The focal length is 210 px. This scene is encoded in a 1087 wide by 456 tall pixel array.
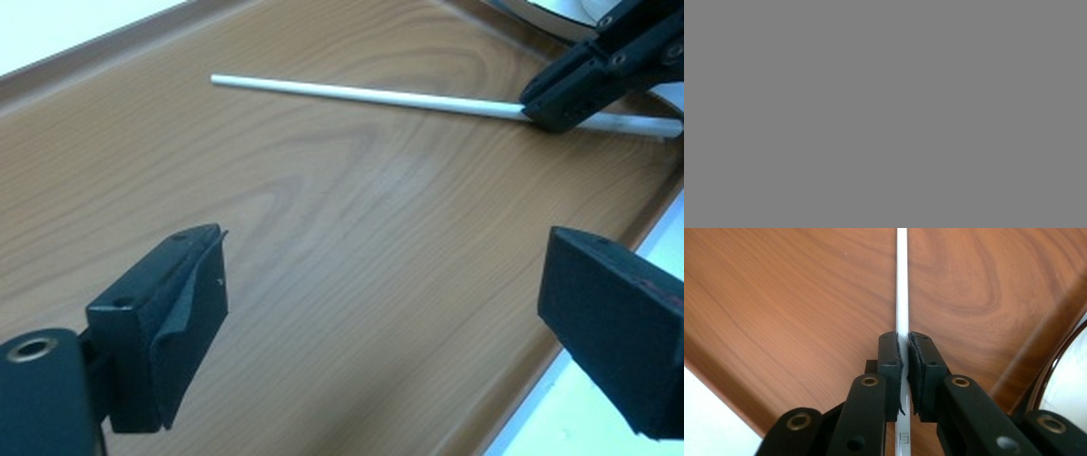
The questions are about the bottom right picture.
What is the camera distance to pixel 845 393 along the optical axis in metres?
0.110

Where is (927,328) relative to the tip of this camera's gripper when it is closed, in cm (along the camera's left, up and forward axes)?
(-1.5, 1.4, 0.2)

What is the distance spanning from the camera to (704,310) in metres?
0.116

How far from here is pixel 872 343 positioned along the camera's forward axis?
11.4 cm

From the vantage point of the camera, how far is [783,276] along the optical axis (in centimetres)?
11.9

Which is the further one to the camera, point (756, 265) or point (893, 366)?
point (756, 265)

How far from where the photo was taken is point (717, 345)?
0.113 m

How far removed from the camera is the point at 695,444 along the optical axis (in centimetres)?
10.7

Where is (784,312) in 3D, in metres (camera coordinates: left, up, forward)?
(0.057, 0.017, 0.116)

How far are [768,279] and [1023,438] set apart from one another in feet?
0.446

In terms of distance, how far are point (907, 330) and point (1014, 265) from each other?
0.076 m

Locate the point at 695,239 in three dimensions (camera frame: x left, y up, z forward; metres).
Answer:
(0.112, 0.060, 0.122)

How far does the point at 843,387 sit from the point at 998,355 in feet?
0.281

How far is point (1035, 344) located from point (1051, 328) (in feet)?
0.043

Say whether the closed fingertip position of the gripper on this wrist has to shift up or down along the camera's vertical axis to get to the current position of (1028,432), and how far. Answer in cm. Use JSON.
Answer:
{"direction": "down", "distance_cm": 1.8}

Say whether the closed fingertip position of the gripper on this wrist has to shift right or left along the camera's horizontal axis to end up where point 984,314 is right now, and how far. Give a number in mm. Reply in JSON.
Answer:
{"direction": "right", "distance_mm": 47}

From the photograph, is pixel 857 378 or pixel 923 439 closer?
pixel 857 378

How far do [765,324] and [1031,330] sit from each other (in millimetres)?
149

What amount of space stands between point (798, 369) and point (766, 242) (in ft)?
0.256

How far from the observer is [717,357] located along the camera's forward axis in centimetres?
11.2

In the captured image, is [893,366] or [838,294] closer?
[893,366]

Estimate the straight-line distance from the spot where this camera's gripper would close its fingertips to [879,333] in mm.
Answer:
16

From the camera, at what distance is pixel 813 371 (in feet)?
0.366

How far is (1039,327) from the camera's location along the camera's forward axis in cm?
11.5

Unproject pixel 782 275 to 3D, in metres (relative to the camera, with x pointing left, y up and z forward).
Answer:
(0.060, 0.039, 0.119)
